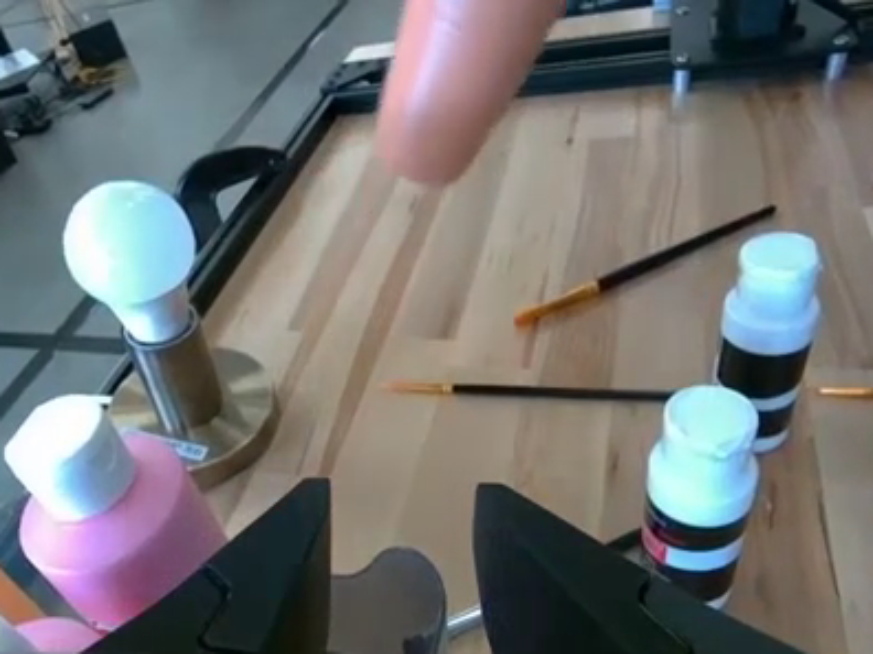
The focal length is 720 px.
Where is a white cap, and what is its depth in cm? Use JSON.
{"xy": [69, 461], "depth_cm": 18.2}
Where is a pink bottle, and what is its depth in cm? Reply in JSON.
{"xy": [120, 527], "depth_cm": 19.6}
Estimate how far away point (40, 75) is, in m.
3.883
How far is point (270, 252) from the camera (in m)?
0.554
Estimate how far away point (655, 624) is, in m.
0.064
